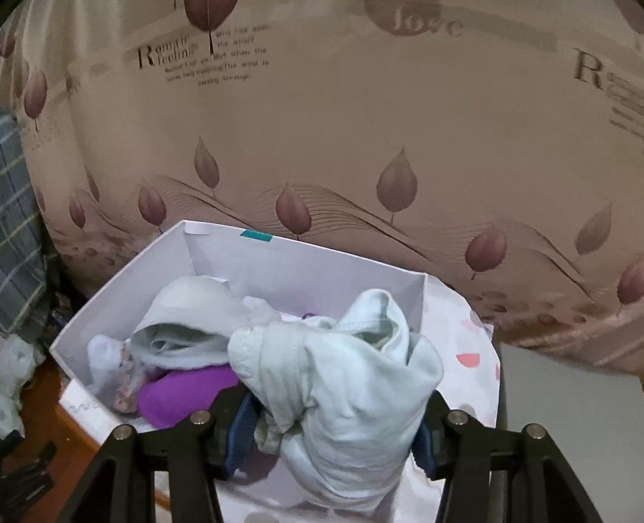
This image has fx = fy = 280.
How far is pixel (460,161) to pixel (141,295)? I need it in mm. Approximately 394mm.
Need the farther of pixel (294,110) and pixel (141,295) from the camera. Pixel (294,110) is the farther one.
If you measured from the camera, would pixel (460,161) or pixel (104,388) be closer? Should be pixel (104,388).
